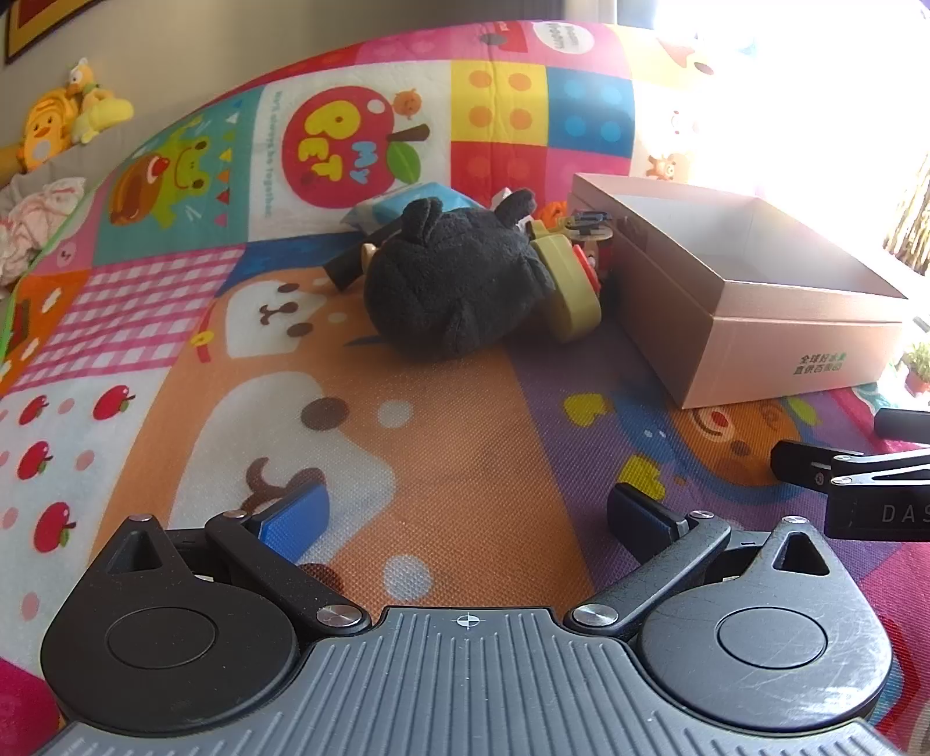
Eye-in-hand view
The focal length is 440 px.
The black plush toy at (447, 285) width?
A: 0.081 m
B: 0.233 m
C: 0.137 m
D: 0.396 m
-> A
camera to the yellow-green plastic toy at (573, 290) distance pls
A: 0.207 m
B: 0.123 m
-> A
